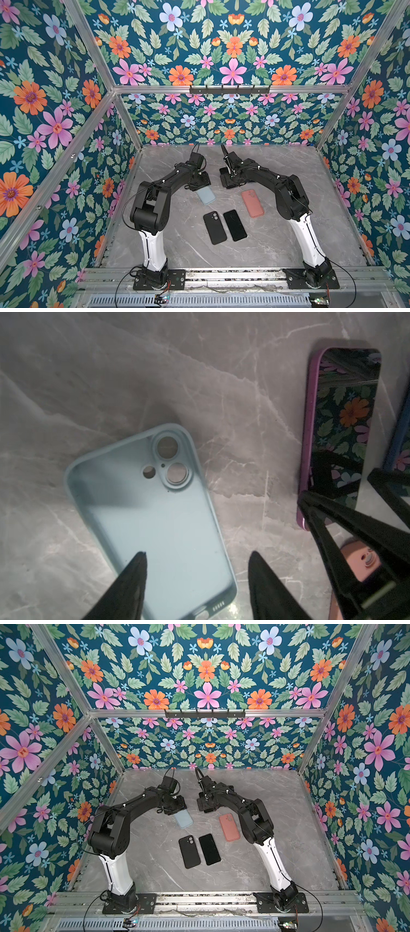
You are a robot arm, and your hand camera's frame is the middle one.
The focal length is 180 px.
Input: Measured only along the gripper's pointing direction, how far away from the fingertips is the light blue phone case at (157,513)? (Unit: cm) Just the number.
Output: 3.6
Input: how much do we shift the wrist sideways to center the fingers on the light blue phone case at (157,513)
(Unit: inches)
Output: left 1.1
